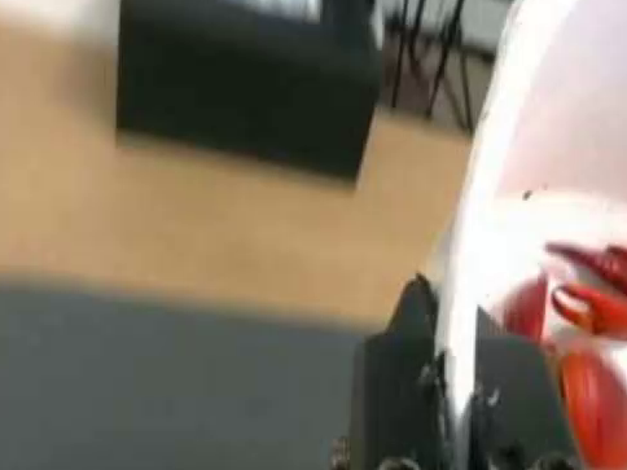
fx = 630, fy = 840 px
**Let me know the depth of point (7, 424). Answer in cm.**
~37.7 cm

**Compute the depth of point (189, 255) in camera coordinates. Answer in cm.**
~50.9 cm

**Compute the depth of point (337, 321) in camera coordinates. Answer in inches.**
~19.6 in

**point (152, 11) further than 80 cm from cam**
no

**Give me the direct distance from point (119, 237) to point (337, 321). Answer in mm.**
~174 mm

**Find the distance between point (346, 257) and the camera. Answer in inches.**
~21.9 in

